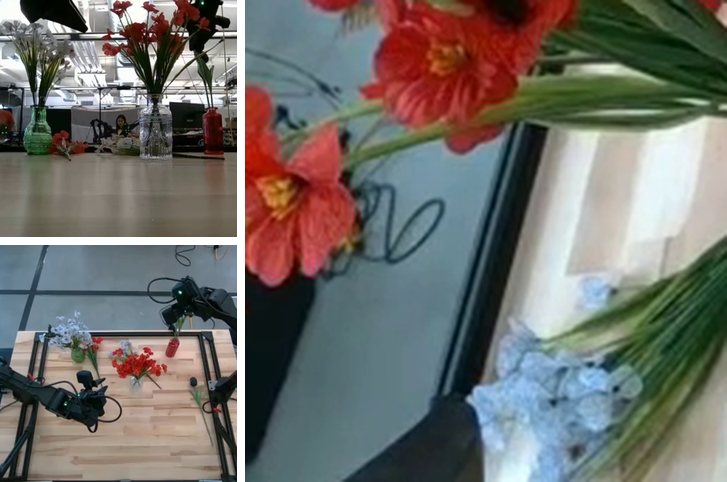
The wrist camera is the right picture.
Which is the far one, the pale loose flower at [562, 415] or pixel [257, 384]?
pixel [257, 384]
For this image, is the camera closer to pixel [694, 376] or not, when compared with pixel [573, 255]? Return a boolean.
true
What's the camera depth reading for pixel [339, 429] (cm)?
about 243.2 centimeters
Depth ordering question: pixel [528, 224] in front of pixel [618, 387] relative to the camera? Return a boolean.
false
